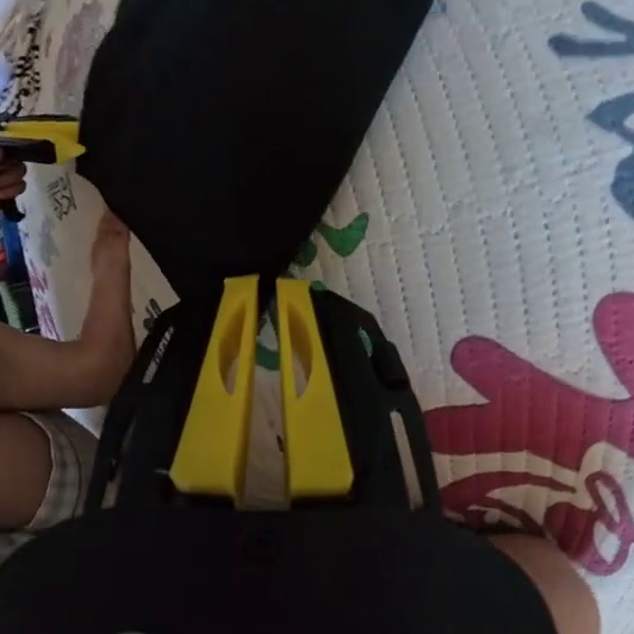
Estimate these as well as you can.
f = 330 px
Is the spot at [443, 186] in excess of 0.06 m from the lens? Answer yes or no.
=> yes
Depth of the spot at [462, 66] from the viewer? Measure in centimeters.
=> 10.7 cm
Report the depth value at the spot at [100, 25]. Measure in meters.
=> 0.209 m
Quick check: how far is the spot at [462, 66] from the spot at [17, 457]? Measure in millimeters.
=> 389 mm
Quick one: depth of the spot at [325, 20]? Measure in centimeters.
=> 11.3 cm
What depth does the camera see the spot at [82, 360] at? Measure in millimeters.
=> 287 mm
